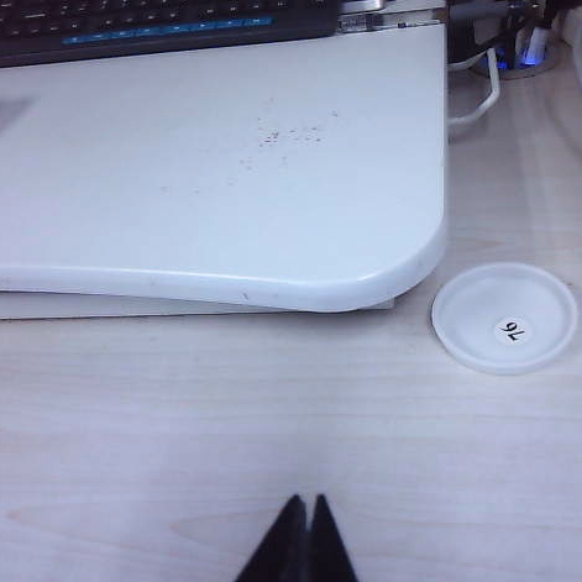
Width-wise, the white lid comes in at 7.0 cm.
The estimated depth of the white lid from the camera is 27.7 cm.
